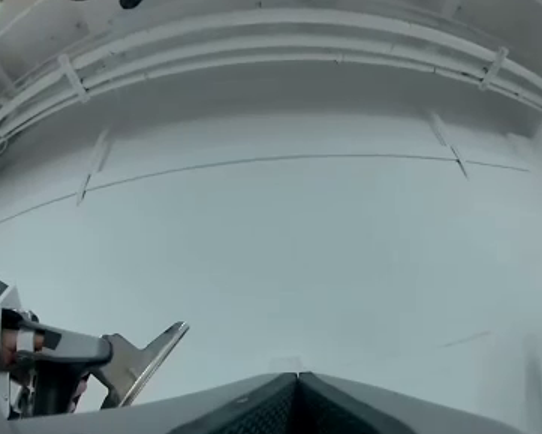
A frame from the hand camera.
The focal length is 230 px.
Along the viewing direction, how far away is the surface at x=314, y=116 in metres?
1.61 metres

Along the viewing direction, how far away is the surface at x=134, y=257 in metres?
1.11 metres

Along the viewing direction, how far away is the surface at x=455, y=123 in metres?
1.56 metres

